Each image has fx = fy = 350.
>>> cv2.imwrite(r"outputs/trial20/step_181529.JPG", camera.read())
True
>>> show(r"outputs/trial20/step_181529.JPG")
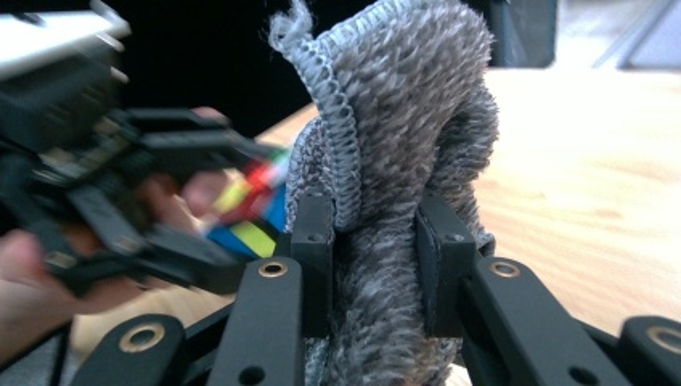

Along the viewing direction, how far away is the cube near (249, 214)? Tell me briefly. Close to 5.7 inches.
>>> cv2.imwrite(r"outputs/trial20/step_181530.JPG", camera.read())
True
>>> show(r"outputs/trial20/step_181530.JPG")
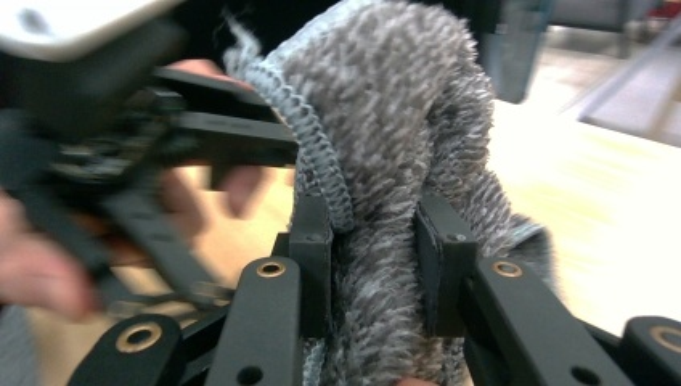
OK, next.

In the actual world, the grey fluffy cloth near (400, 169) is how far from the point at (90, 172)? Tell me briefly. Somewhere around 3.7 inches.
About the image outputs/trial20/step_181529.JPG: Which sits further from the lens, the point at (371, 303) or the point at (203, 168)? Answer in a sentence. The point at (203, 168) is further away.
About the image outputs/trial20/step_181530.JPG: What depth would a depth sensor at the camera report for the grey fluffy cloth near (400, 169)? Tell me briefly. Somewhere near 3.4 inches.
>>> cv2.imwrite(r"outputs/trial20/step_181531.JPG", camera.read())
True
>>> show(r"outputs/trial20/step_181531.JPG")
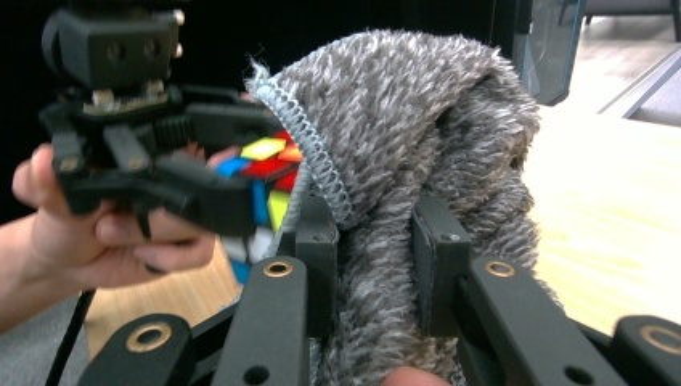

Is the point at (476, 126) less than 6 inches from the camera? yes
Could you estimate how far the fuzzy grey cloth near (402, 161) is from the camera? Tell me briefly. Maybe 3.4 inches.
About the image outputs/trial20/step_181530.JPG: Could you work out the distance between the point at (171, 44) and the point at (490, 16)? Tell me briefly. Approximately 56.8 inches.
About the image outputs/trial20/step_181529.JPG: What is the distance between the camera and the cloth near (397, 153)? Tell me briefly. Close to 3.3 inches.
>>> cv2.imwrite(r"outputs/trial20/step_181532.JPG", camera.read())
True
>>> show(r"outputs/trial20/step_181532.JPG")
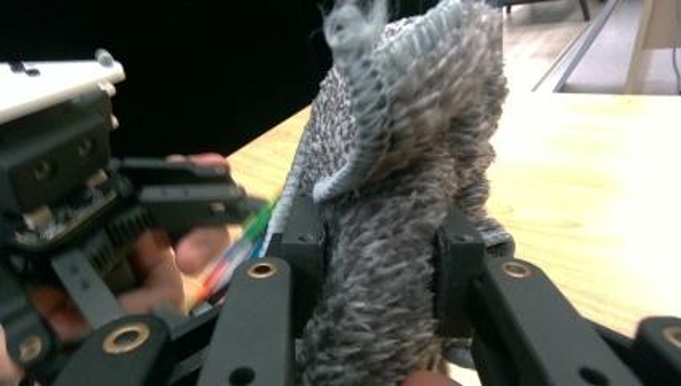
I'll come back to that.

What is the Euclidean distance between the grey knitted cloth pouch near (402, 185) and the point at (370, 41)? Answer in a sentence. It comes to 1.2 inches.
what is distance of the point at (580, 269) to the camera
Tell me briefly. 9.5 inches, roughly.
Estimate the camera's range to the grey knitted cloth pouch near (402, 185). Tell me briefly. Looks like 3.1 inches.
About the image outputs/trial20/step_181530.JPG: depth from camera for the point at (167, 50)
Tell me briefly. Around 4.1 inches.
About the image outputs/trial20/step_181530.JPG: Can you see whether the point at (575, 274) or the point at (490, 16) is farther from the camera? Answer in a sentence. The more distant is the point at (490, 16).
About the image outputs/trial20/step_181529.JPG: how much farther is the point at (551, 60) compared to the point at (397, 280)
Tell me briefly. 64.7 inches farther.
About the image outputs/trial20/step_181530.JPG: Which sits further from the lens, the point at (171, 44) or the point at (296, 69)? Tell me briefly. Looks like the point at (171, 44).
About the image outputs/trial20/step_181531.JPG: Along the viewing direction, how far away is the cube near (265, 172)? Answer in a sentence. Its depth is about 4.9 inches.
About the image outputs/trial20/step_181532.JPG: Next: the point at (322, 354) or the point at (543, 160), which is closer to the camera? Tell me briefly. The point at (322, 354), it seems.
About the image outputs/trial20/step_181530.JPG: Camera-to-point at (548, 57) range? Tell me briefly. 103.4 inches from the camera.
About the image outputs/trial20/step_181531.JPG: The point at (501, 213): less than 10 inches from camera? yes
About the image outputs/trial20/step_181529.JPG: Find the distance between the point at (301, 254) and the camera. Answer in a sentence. The depth is 2.9 inches.
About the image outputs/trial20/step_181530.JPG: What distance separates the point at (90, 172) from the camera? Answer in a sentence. Its depth is about 4.2 inches.
